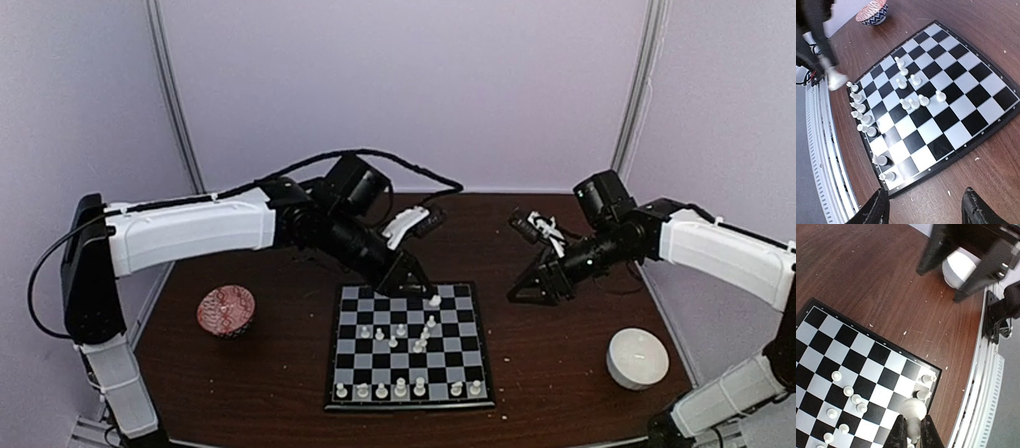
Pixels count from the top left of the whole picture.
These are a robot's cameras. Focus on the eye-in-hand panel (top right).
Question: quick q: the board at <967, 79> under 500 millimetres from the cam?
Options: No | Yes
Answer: Yes

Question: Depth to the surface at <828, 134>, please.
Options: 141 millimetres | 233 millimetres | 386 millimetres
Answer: 386 millimetres

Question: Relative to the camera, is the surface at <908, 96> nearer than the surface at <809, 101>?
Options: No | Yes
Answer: Yes

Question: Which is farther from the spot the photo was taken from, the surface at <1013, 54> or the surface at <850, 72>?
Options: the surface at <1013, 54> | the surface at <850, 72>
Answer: the surface at <850, 72>

